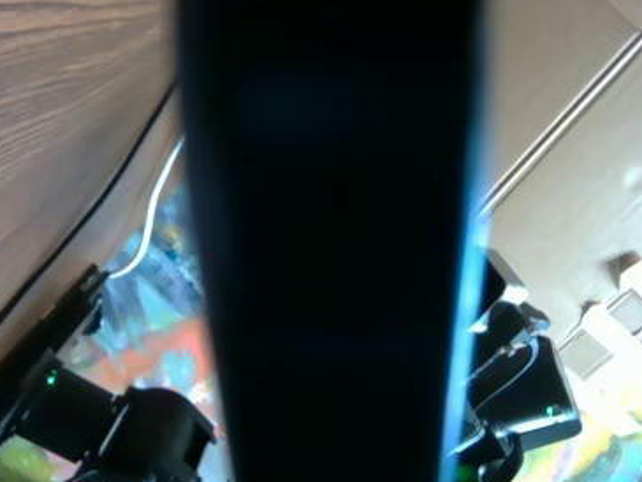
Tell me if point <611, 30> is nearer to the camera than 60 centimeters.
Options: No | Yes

No

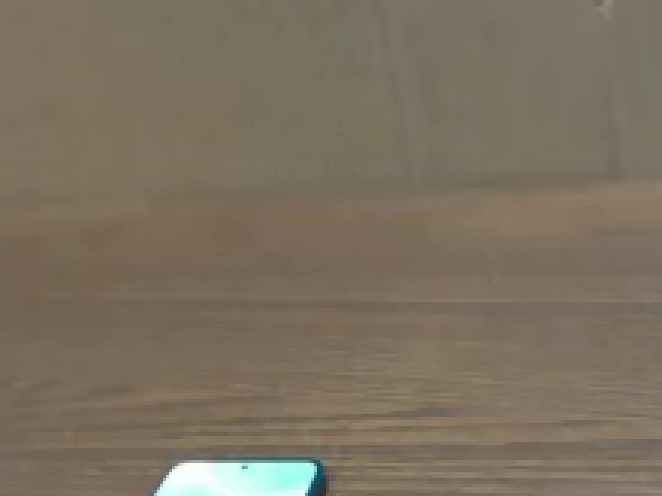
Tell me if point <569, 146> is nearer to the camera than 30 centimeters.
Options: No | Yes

No

